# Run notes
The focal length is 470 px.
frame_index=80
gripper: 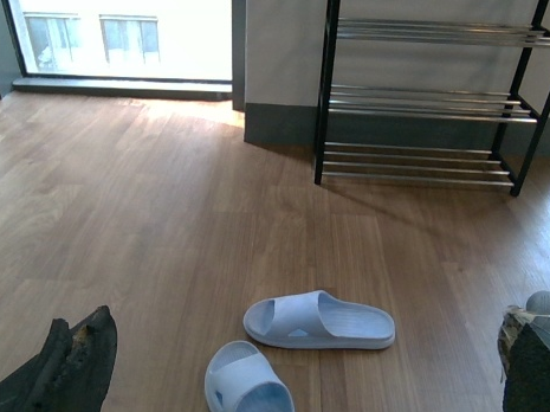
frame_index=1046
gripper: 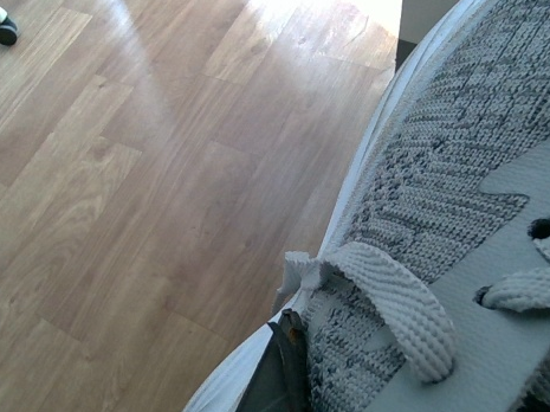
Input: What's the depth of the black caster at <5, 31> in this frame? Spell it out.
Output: nine hundred ninety-two millimetres
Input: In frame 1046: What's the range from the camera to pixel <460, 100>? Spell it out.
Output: one hundred one millimetres
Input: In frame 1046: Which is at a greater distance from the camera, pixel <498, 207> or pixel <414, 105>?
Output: pixel <414, 105>
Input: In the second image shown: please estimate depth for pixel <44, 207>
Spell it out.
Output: seven hundred seventy-four millimetres
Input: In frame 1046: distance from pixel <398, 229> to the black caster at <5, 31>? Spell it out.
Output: one thousand one hundred forty-five millimetres
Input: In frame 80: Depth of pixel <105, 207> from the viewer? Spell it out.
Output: one thousand seventy-three millimetres
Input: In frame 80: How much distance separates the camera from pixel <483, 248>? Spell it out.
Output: one thousand two millimetres
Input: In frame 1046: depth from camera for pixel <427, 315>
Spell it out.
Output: sixty-nine millimetres
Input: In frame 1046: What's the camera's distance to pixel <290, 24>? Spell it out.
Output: eight hundred sixty-four millimetres
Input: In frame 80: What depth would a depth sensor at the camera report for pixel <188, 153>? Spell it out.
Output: one thousand three hundred sixty-two millimetres
